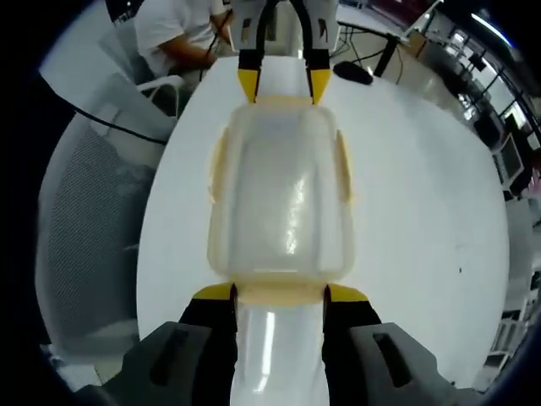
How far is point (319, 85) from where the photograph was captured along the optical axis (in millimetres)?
151

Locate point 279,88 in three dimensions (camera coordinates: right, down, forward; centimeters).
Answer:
(0.3, -22.9, 29.7)

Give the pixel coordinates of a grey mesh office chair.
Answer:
(93, 227)

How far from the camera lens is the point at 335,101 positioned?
0.291 m

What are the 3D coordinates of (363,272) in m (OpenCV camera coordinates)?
(0.113, 0.088, 0.205)

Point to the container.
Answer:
(281, 199)

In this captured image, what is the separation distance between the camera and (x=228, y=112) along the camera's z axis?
274 mm

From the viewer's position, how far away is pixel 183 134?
0.260 metres

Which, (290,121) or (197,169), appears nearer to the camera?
(290,121)

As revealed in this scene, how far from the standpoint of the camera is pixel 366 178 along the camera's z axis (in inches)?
9.58

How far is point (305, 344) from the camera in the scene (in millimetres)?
177

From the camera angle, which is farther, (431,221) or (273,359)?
(431,221)

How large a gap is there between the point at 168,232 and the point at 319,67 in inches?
10.66

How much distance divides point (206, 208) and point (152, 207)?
9.5 cm

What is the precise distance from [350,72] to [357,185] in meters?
0.301

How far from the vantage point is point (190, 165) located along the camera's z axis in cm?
24.3

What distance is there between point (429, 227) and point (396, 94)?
0.350 metres

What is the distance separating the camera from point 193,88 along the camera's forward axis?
1.548ft

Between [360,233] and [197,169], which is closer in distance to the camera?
[360,233]
